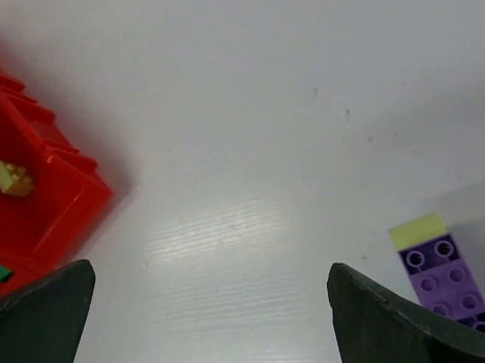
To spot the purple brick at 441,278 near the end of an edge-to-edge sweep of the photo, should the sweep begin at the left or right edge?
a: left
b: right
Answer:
a
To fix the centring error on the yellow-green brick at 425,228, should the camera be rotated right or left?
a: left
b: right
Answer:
b
